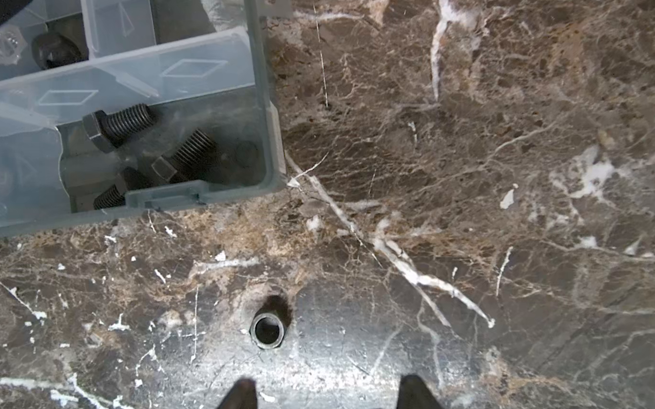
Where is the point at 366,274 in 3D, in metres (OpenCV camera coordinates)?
(0.024, 0.039, 0.192)

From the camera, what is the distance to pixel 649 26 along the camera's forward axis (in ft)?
0.587

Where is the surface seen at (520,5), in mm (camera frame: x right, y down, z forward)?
(110, -106, 186)

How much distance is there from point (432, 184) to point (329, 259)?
7.4cm

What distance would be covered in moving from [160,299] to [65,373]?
0.082 metres

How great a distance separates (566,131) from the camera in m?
0.182

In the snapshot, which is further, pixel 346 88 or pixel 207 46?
pixel 346 88

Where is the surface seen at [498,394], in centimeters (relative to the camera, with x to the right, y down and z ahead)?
(9.9, 10.2, 18.3)

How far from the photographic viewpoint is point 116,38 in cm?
16.6

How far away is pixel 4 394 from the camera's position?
8.45 inches

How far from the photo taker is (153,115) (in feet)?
0.672

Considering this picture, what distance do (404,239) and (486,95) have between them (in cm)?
9.1

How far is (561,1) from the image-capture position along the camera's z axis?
0.184 m

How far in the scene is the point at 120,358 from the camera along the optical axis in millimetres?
207

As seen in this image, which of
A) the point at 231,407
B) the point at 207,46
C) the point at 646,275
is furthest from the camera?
the point at 646,275

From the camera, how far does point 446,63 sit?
19.0 centimetres

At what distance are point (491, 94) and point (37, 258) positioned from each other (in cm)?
30.4

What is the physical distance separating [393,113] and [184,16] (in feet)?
0.469

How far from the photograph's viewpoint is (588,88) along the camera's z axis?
18.1 centimetres

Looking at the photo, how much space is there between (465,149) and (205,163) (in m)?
0.156

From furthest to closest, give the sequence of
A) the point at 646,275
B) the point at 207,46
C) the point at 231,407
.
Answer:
1. the point at 646,275
2. the point at 207,46
3. the point at 231,407

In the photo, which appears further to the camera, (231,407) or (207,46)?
(207,46)
